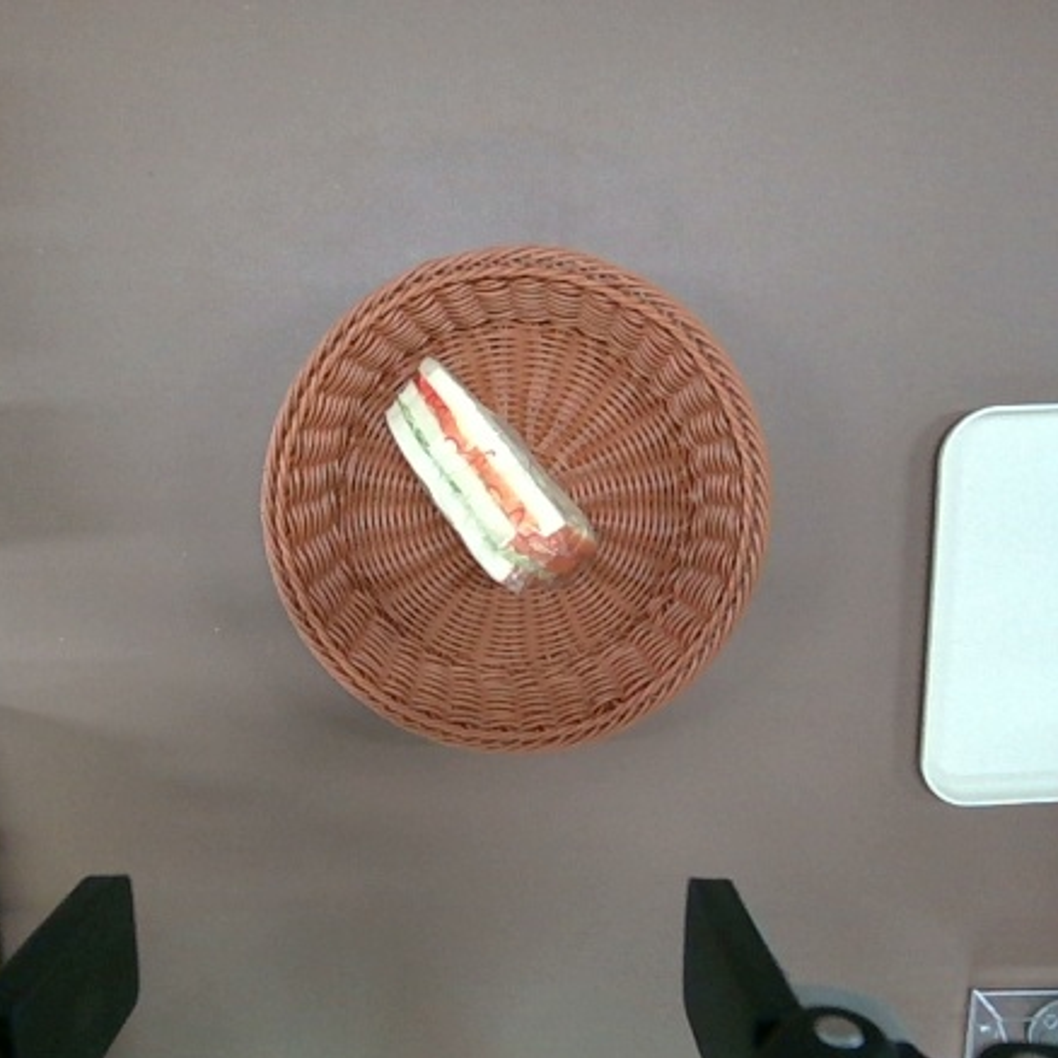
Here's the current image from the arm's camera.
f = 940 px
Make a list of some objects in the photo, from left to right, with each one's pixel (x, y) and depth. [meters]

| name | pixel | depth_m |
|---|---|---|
| packaged bread | [513, 518] | 0.478 |
| brown wicker basket | [614, 387] | 0.567 |

